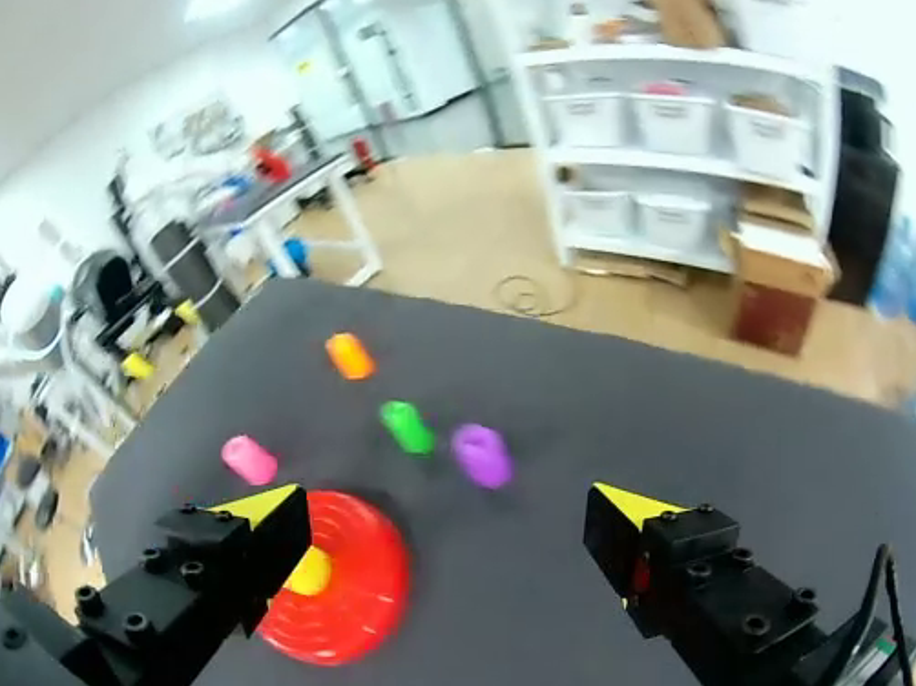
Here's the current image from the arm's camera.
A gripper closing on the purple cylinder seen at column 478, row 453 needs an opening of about 4.4cm.
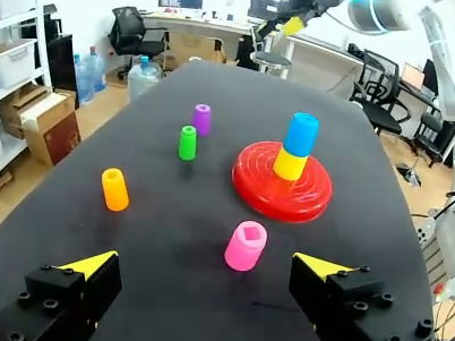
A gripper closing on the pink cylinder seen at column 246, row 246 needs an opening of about 3.7cm.
